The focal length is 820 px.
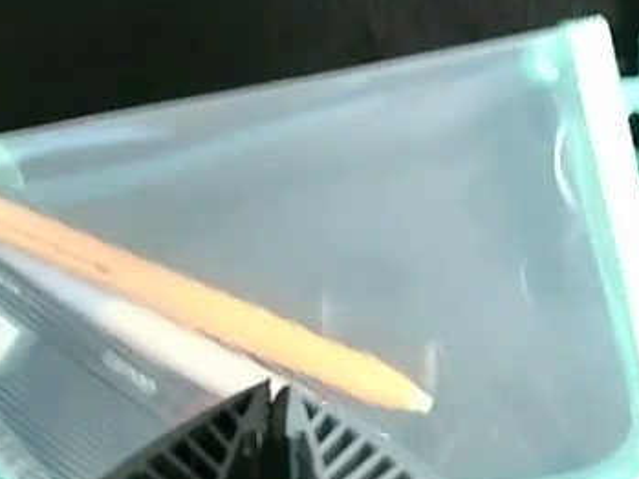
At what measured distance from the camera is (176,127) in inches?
8.74

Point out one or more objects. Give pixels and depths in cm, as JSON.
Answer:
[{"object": "pouch", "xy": [478, 198], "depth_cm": 23.4}, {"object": "orange pencil", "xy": [169, 298], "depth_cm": 18.8}, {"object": "dark pen", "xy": [22, 351], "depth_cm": 18.8}]

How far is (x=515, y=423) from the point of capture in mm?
217

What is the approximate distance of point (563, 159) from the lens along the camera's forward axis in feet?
0.76

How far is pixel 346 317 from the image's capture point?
0.611ft

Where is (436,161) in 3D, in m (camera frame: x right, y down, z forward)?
(0.034, -0.022, 0.237)

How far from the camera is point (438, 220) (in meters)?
0.23

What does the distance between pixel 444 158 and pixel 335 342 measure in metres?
0.08

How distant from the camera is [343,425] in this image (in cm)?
10.1

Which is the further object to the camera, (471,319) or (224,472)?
(471,319)

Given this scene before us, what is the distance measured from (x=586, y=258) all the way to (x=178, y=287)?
0.11 metres

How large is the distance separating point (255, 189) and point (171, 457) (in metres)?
0.10

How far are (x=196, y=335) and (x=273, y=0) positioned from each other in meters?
0.12

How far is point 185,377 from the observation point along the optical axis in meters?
0.18

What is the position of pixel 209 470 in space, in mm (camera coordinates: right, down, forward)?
(-13, 27, 97)

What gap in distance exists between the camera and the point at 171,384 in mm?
183

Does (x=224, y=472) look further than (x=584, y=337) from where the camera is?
No

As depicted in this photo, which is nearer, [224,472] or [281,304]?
[224,472]
